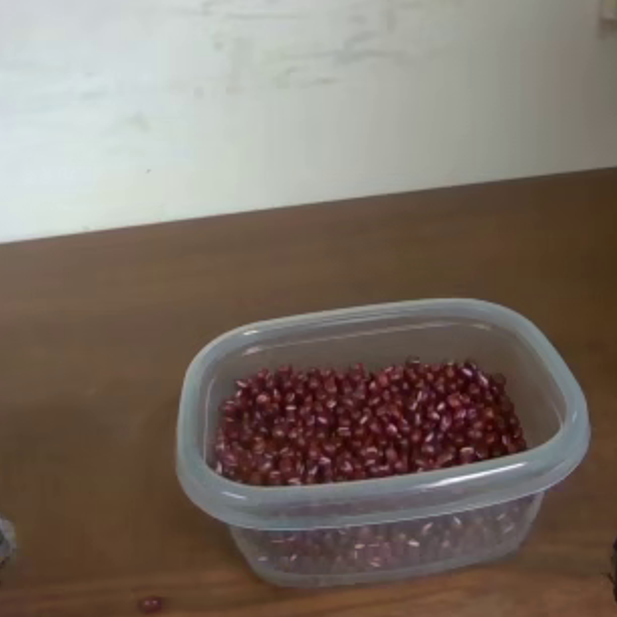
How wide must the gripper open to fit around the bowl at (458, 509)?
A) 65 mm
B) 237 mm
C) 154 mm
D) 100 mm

C)

